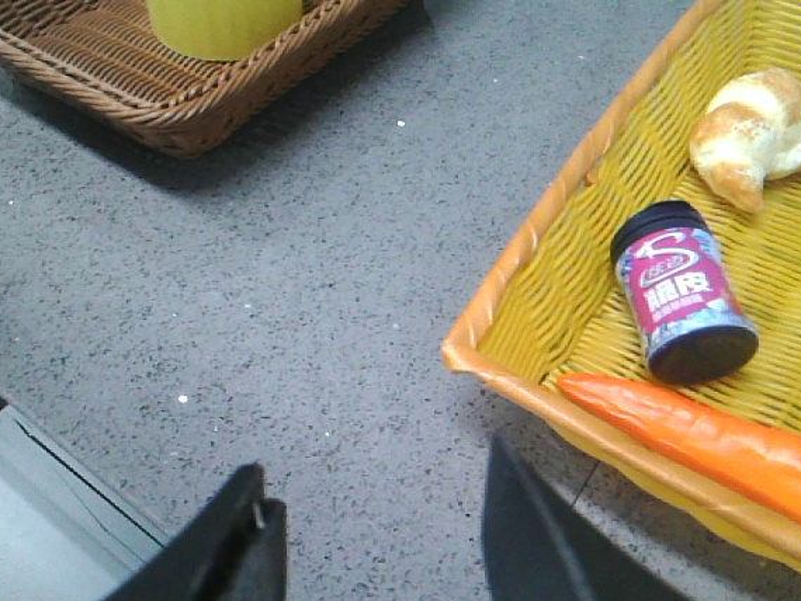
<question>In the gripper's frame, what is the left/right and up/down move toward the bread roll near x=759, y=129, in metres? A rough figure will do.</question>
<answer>It needs 0.21 m to the right and 0.03 m up.</answer>
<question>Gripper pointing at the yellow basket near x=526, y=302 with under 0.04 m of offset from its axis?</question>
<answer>no</answer>
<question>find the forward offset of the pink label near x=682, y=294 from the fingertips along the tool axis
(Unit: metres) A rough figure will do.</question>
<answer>About 0.20 m.</answer>
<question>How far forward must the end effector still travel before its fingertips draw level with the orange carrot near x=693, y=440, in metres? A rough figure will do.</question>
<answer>The orange carrot near x=693, y=440 is 0.15 m ahead.</answer>
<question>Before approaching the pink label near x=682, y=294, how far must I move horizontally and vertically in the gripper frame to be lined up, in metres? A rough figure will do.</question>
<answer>The sideways and vertical offset from the gripper's axis to the pink label near x=682, y=294 is 0.14 m to the right and 0.03 m down.</answer>
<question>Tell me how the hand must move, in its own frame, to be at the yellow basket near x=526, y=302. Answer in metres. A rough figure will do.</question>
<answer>The fingertips will meet the yellow basket near x=526, y=302 after a gripper-frame move of 0.07 m to the right, 0.03 m down and 0.20 m forward.</answer>
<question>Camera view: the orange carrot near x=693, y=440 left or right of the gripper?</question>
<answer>Right for the orange carrot near x=693, y=440.</answer>
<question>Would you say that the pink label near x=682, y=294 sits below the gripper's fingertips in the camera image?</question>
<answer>No.</answer>
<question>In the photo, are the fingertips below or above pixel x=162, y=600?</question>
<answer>The fingertips appear above pixel x=162, y=600 in the photo.</answer>
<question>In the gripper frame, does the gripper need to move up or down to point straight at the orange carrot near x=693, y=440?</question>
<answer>To aim directly at the orange carrot near x=693, y=440, the end effector must shift, in its own frame, down.</answer>
